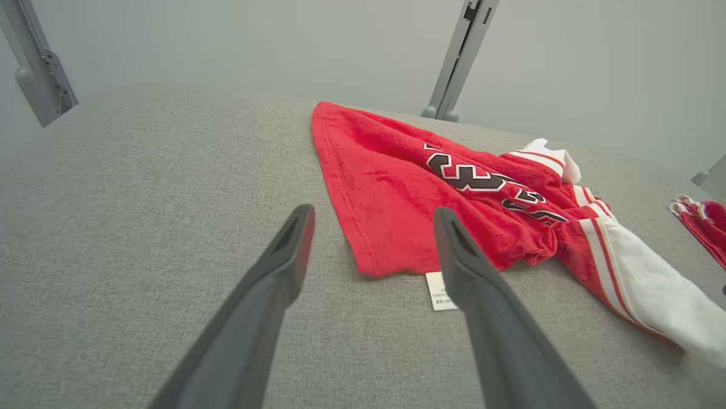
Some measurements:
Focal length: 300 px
estimated depth of the surface at (x=227, y=65) (centimeters) = 73
larger camera distance the surface at (x=50, y=44) or the surface at (x=161, y=111) = surface at (x=50, y=44)
depth offset the surface at (x=587, y=218) relative to the surface at (x=386, y=369) (centimeters) = 9
